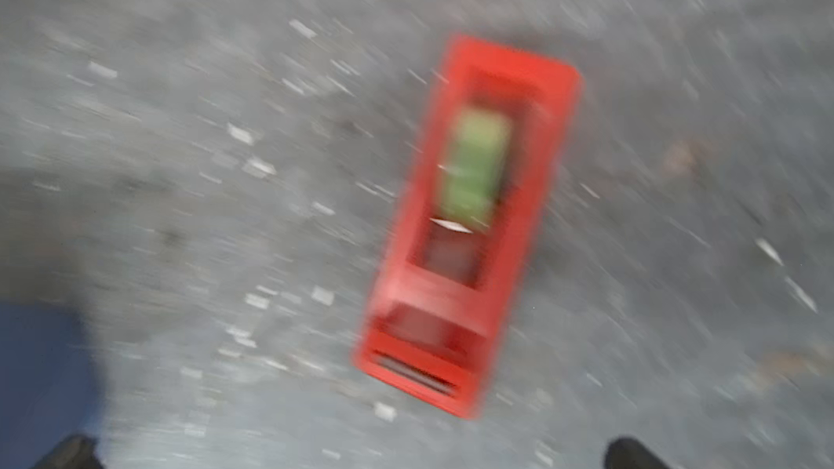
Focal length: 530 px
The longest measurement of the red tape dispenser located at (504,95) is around 15cm.
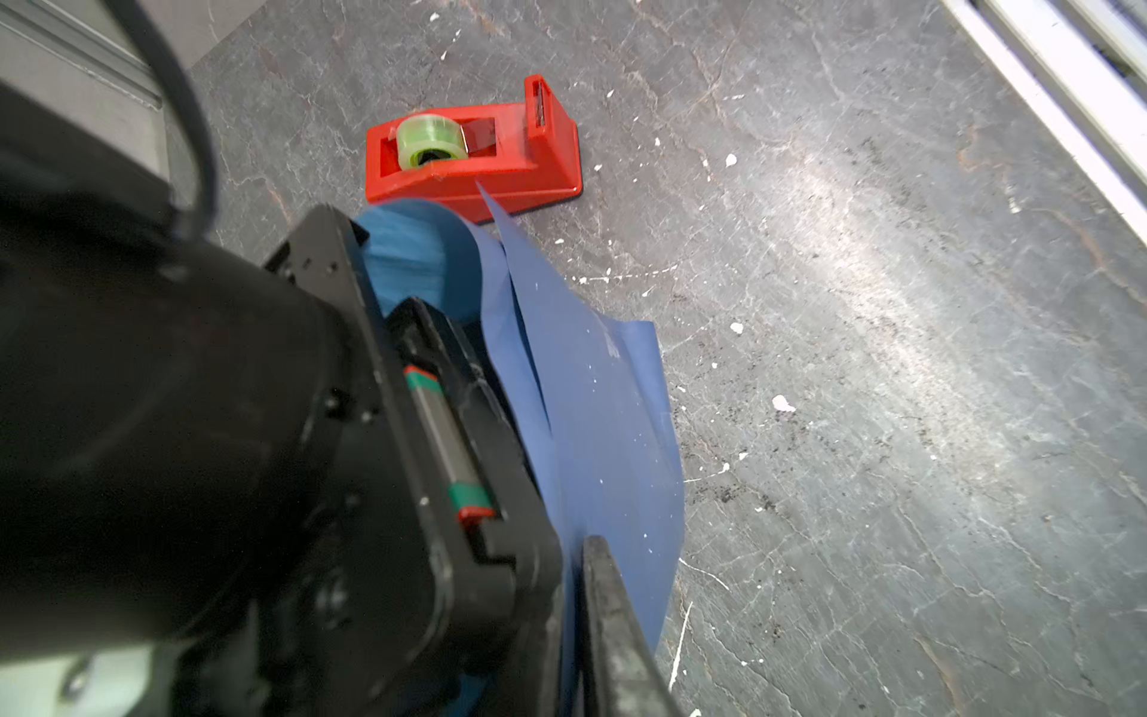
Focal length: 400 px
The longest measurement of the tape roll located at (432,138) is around 5cm.
